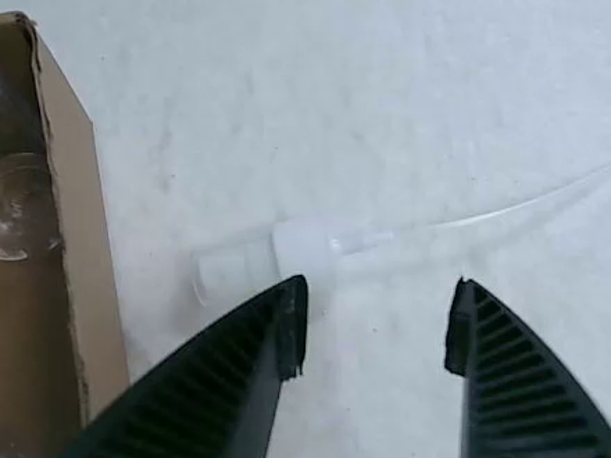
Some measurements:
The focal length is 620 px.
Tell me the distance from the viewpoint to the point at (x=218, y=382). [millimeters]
104 mm.

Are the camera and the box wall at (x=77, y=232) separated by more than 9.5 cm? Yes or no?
Yes.

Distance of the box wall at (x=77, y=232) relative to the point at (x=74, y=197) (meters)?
0.012 m.

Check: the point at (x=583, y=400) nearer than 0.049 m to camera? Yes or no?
No.

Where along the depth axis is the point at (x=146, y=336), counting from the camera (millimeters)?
200 mm.

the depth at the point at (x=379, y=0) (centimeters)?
26.3 cm.

